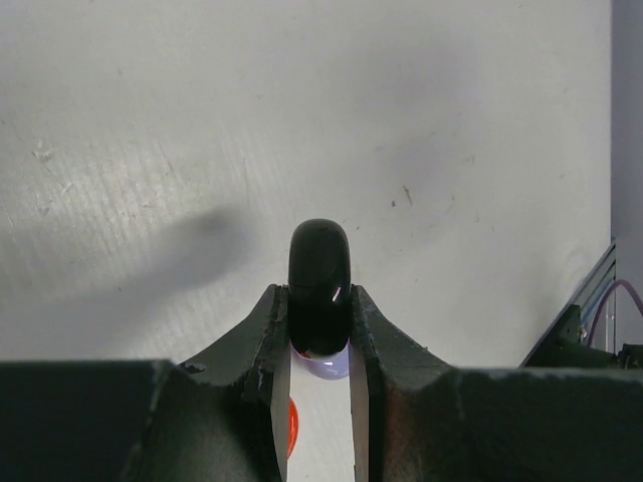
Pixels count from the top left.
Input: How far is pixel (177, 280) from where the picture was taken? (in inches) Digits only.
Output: 6.4
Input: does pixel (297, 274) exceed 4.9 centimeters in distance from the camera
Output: yep
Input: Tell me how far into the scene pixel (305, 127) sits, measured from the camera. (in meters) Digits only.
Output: 0.200
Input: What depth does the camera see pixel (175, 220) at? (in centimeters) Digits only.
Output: 16.0
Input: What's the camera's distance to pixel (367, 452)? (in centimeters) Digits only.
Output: 6.7
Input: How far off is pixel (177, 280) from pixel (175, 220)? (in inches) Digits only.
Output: 1.0
